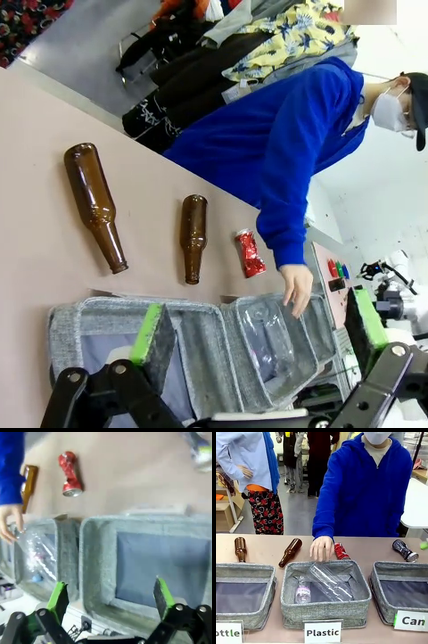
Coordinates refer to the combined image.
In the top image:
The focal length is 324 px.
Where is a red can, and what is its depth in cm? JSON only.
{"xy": [249, 253], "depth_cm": 84.0}
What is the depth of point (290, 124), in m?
0.722
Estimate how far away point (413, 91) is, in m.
0.762
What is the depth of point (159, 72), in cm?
137.4
